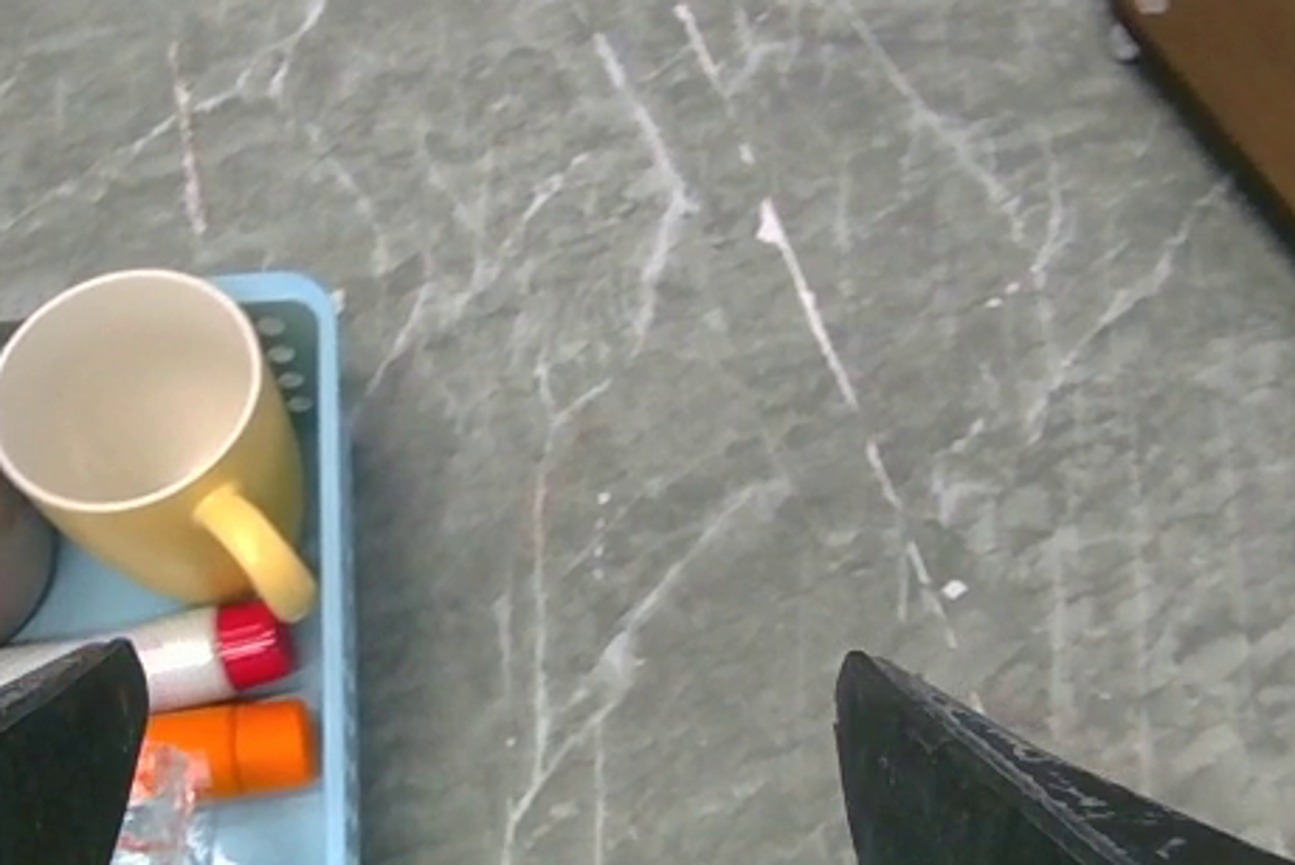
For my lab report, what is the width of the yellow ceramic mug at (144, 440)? 8.1 cm.
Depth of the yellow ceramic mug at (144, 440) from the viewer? 36.7 cm.
